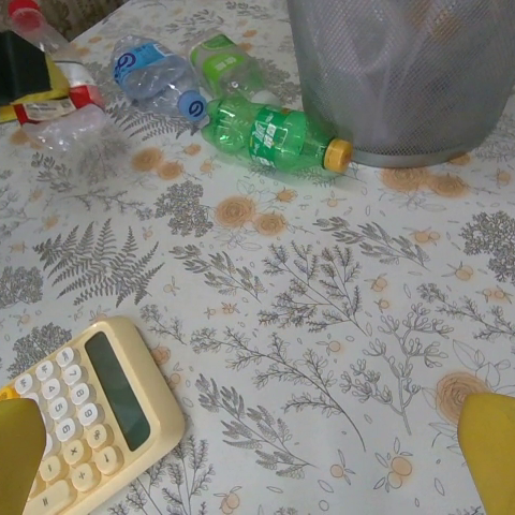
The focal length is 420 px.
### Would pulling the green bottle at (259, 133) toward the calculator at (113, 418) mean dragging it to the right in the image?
no

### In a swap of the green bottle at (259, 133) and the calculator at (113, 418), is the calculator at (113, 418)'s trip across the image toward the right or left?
right

